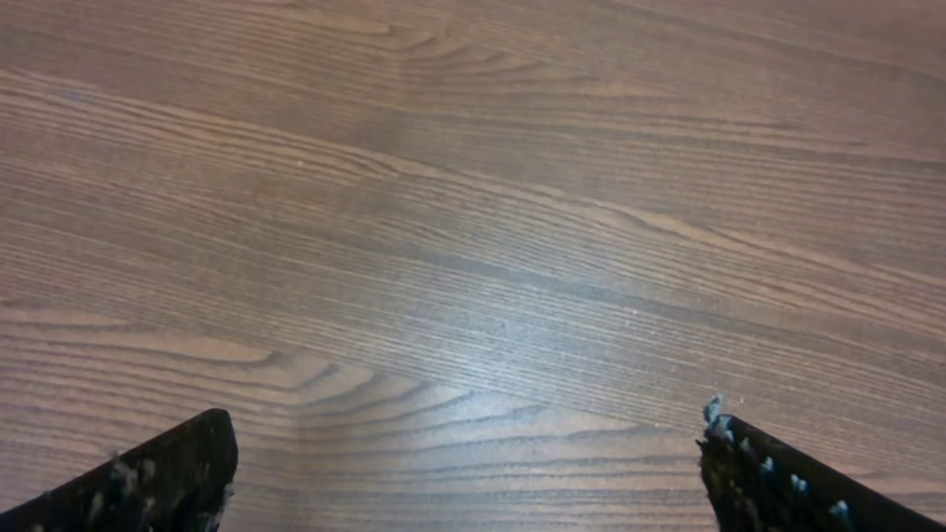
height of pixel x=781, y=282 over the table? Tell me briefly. It's 0 millimetres up.
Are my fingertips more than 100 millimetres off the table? Yes.
